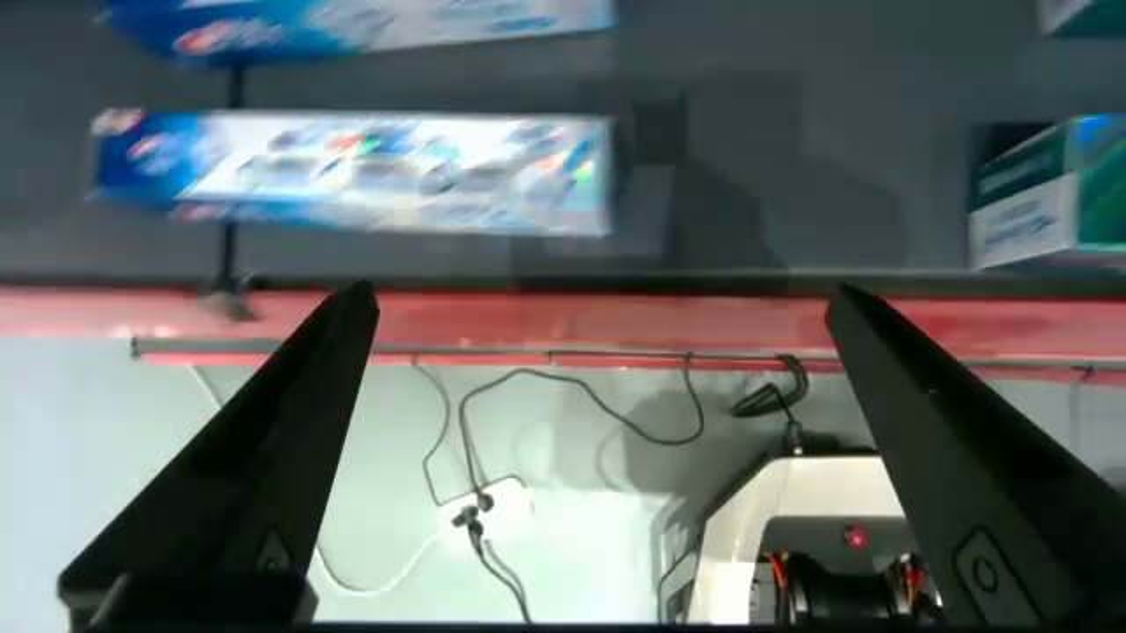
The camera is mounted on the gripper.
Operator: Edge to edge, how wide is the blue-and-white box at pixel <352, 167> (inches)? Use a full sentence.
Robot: A grasp on the blue-and-white box at pixel <352, 167> requires a jaw opening of about 2 inches.
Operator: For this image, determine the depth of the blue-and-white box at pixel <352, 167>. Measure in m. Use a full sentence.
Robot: The distance between the lens and the blue-and-white box at pixel <352, 167> is 0.22 meters.
